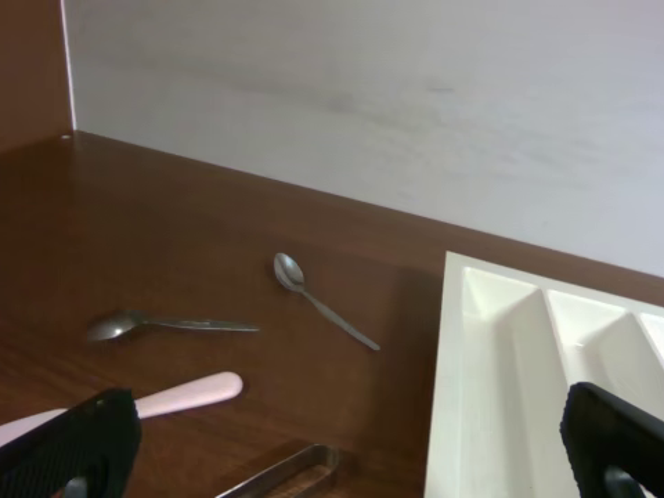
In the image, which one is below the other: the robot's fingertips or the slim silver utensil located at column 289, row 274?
The robot's fingertips
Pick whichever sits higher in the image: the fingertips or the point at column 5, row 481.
The fingertips
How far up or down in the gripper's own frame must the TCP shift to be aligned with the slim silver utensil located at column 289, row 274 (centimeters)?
14.2 centimeters down
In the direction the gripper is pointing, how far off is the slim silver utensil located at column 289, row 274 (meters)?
Roughly 0.312 meters
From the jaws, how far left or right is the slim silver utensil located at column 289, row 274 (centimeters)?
6.3 centimeters left
